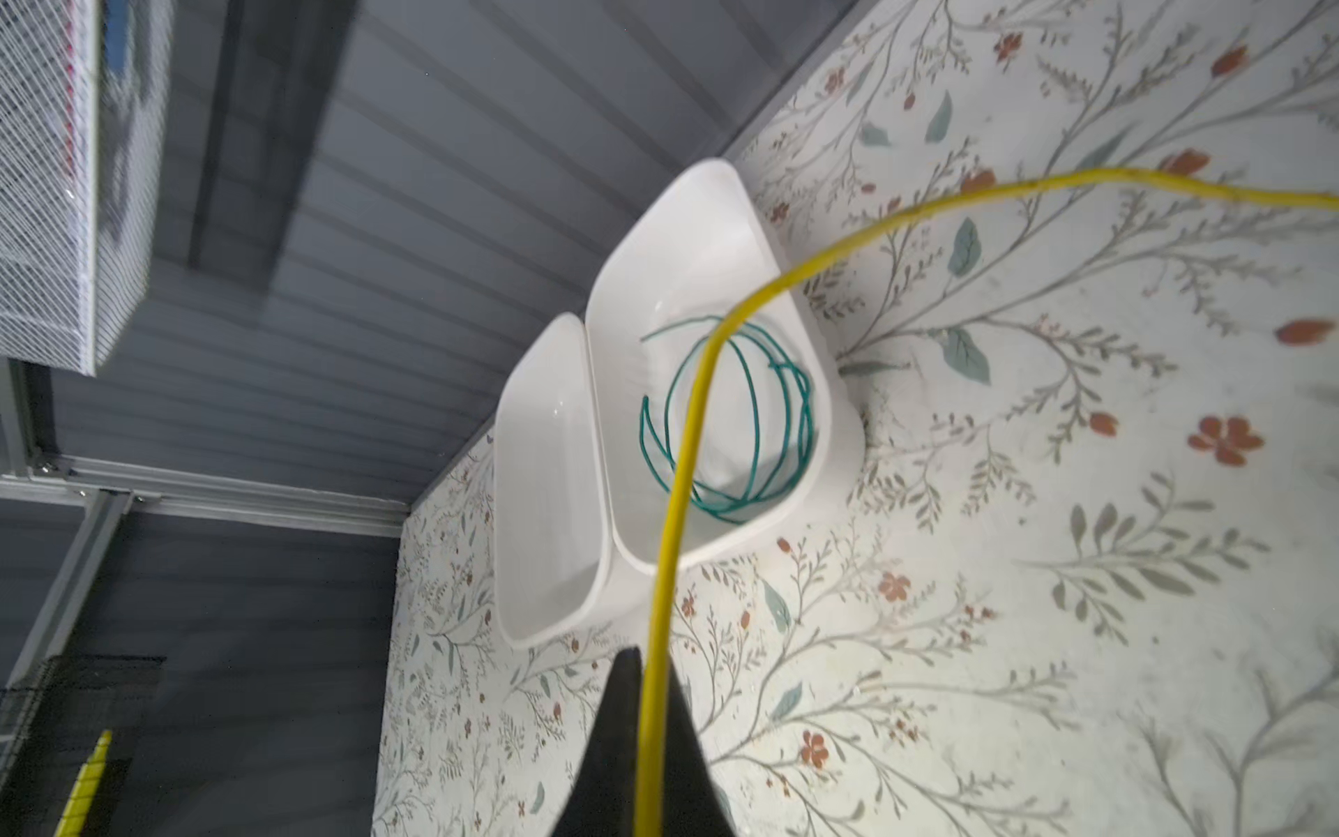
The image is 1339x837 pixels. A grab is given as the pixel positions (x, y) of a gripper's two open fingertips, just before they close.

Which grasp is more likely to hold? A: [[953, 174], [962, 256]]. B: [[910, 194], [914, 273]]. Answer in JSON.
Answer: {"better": "A", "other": "blocked"}

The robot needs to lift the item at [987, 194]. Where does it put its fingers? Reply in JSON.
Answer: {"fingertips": [[956, 175], [969, 252]]}

